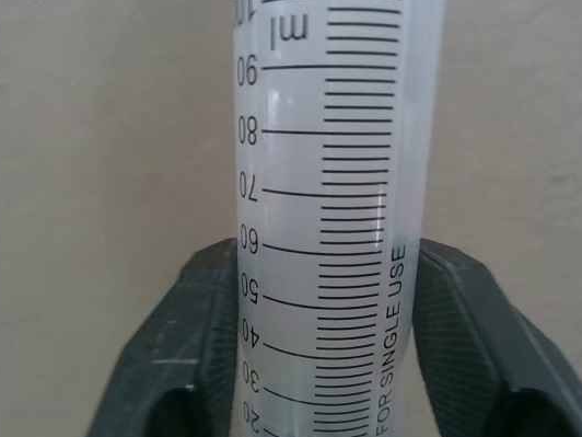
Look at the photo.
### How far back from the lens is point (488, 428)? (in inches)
2.4 inches

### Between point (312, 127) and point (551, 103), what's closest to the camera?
point (312, 127)

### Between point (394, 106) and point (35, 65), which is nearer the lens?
point (394, 106)

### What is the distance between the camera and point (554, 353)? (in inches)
2.4 inches

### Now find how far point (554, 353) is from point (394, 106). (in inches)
1.7 inches

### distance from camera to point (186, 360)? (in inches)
2.4 inches

